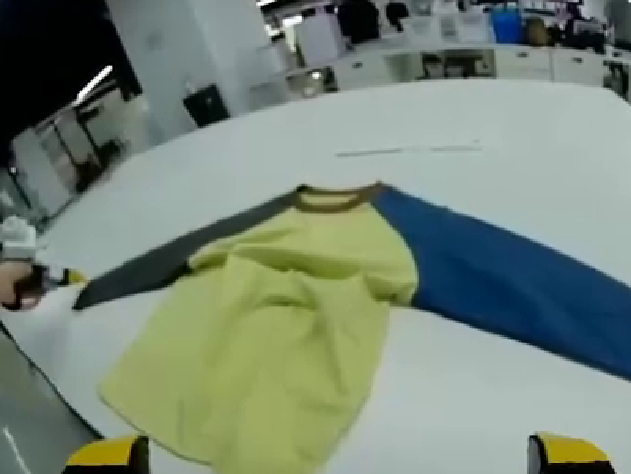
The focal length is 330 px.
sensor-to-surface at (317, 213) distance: 44.9 centimeters.
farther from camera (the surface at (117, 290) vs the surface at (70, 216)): The surface at (70, 216).
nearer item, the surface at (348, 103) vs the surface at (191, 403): The surface at (191, 403).
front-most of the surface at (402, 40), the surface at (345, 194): The surface at (345, 194).
